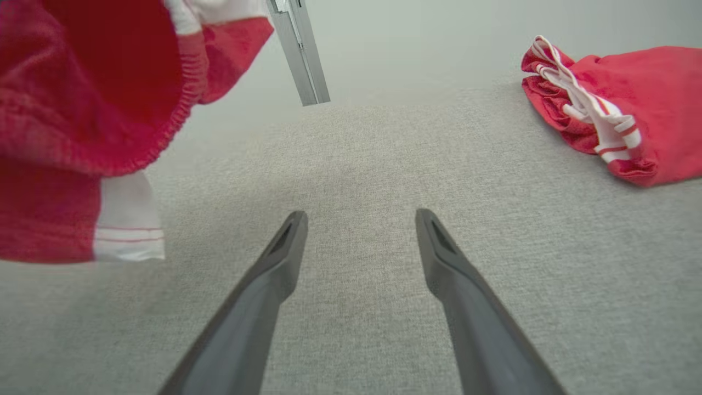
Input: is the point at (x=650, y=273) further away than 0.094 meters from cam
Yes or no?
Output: yes
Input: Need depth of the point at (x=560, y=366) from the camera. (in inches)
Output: 4.7 inches
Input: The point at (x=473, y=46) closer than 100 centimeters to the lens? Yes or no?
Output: yes
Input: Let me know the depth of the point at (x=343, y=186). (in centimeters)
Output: 22.8 centimeters
